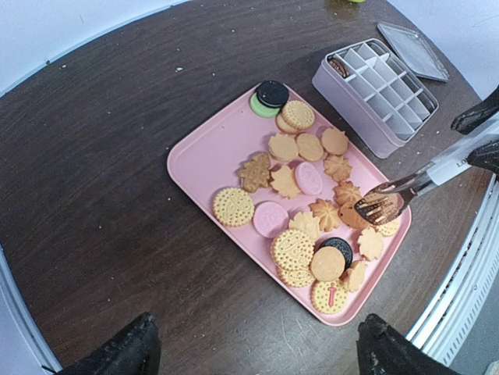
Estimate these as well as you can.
What lateral correction lines the TCP up with the round golden cookie near (232,203)? Tell me briefly. Answer: Roughly 3.0 centimeters to the left.
What lateral correction lines the TCP up with the handle near (451,163)? Tell me briefly. Answer: Roughly 15.2 centimeters to the right.
What lateral correction lines the TCP up with the pink tray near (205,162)? Tell me briefly. Answer: Roughly 6.7 centimeters to the left.
What lateral correction lines the TCP up with the white divided box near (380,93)? Tell me briefly. Answer: Roughly 20.3 centimeters to the right.
What is the depth gap between the gripper fingertips and the pink tray, along the approach direction only? Tell me briefly. Answer: Something like 24.8 centimeters.
In the picture from the camera on the wrist, what's the up/down difference between the handle near (451,163) and the gripper's direction line? Tell me briefly. Answer: Shift 4.0 centimeters up to line up.
What is the up/down distance the TCP must travel in the tool frame to align with the white divided box? Tell me briefly. Answer: Go 8.4 centimeters up.
